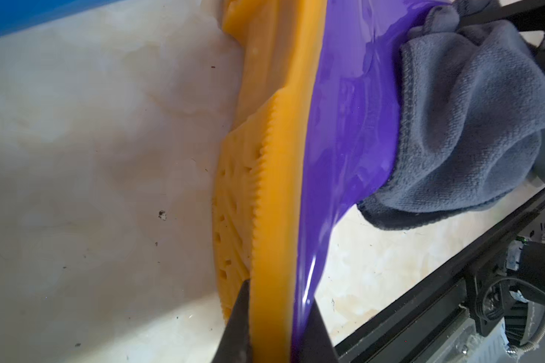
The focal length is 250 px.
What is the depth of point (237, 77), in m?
0.148
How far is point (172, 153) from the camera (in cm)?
13.0
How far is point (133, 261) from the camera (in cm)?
12.0
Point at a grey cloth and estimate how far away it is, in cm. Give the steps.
Pixel: (479, 103)
Edge pixels: (402, 102), (540, 140)
Apparent size = √((540 − 402)² + (140 − 102)²) = 143 px
True size ≈ 8.6 cm
Depth = focal length × true size / apparent size = 250 × 8.6 / 143 = 15.0 cm
